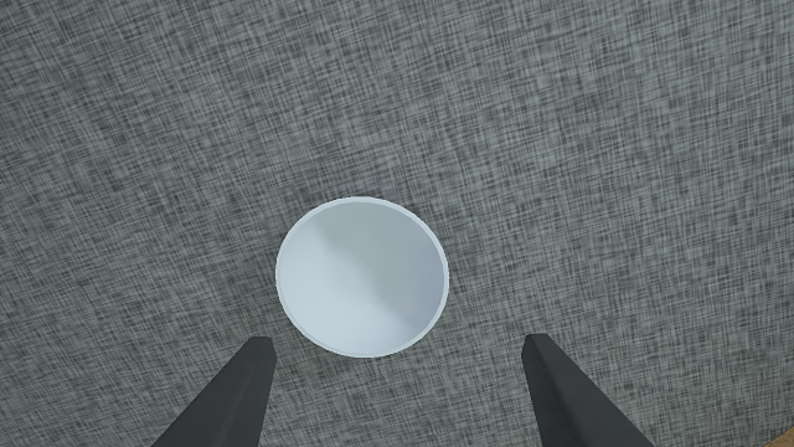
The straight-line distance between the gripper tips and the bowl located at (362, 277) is 151 millimeters.
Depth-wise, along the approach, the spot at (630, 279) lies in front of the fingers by 121 millimeters.
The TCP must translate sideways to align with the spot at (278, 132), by 72 millimeters left.
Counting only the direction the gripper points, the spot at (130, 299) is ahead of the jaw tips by 124 millimeters.
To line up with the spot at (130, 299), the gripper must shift left.
